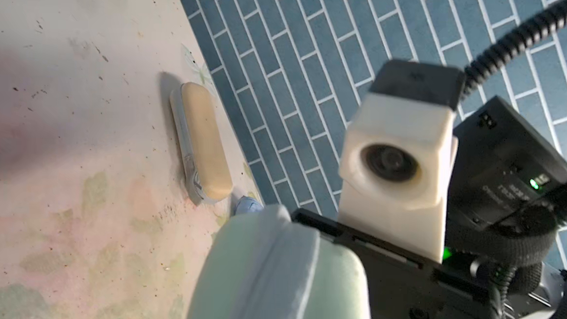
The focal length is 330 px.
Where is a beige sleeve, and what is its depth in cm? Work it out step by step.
Pixel: (203, 139)
Opposite edges: (185, 83), (214, 202)
Apparent size = √((214 − 185)² + (202 − 83)²) = 122 px
Physical size ≈ 16.8 cm
Depth = focal length × physical size ÷ apparent size = 330 × 16.8 ÷ 122 = 45.4 cm
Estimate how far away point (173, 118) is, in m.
0.50
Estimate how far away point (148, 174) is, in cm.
41.3
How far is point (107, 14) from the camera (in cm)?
44.1
